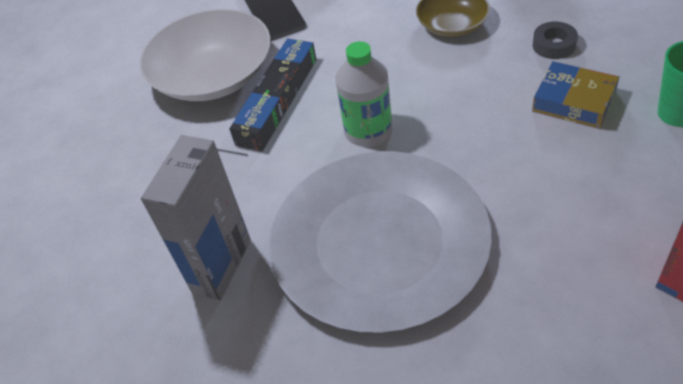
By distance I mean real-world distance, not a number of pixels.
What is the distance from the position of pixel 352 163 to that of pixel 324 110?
124mm

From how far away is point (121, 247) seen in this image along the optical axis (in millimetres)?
855

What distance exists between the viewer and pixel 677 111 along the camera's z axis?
0.850 m

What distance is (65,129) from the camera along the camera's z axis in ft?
3.301

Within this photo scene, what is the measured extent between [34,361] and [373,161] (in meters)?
0.451

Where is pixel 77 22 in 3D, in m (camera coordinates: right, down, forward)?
(-0.439, -0.283, 1.174)

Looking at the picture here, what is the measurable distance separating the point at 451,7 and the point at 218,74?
0.365m

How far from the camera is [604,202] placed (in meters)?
0.812

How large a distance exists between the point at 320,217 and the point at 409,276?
0.135 meters

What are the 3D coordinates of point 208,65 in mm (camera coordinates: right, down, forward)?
(-199, -189, 1053)

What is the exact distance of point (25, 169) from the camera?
3.161 ft

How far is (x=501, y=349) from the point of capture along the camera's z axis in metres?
0.711

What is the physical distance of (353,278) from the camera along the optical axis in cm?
78.2

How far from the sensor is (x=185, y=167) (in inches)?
27.02

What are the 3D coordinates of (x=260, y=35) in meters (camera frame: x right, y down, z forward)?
(-0.118, -0.229, 1.032)

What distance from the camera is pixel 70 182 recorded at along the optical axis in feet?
3.072

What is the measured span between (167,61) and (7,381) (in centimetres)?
50.4
